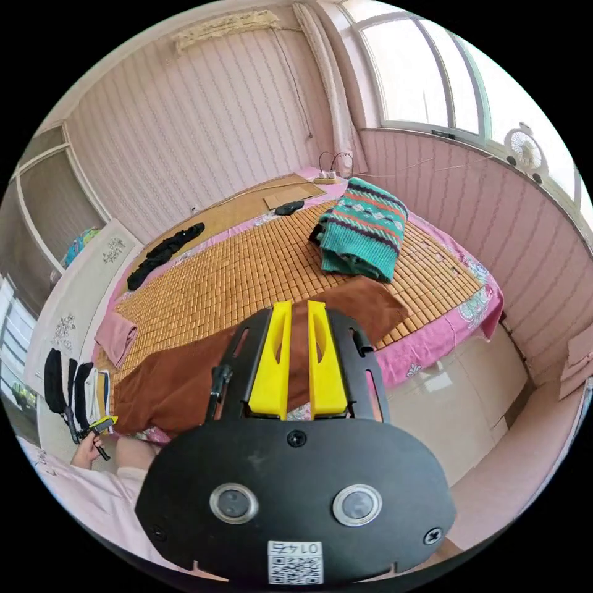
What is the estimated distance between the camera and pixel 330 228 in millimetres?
498

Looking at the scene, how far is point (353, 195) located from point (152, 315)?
0.979 meters

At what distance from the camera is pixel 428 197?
34.93 inches

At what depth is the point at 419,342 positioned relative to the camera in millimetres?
341

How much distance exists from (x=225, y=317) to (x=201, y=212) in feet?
4.624

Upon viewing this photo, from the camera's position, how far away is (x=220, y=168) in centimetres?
124.1

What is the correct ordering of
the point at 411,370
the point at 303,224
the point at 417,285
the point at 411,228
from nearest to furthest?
the point at 411,370 < the point at 417,285 < the point at 411,228 < the point at 303,224

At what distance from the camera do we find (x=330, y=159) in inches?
56.59

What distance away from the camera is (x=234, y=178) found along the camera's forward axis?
135.4cm

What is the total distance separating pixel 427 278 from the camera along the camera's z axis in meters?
0.432

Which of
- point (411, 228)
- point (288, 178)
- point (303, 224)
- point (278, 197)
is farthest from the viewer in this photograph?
point (288, 178)

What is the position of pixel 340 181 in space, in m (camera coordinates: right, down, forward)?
(0.299, -0.845, 1.019)

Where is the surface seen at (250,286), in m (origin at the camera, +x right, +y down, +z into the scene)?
(-0.164, -0.055, 0.590)

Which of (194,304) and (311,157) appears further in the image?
(311,157)

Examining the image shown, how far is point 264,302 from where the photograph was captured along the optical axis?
52.6 cm

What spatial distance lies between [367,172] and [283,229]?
4.697 ft

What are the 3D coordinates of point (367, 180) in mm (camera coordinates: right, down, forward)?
(735, -1271, 1454)

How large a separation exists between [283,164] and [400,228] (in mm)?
1536

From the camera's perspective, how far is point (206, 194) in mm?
1365

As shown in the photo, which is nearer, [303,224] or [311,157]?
[303,224]

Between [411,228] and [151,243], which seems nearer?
[411,228]

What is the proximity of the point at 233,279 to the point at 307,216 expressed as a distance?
1.559ft

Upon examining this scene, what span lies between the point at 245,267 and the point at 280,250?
0.153 m
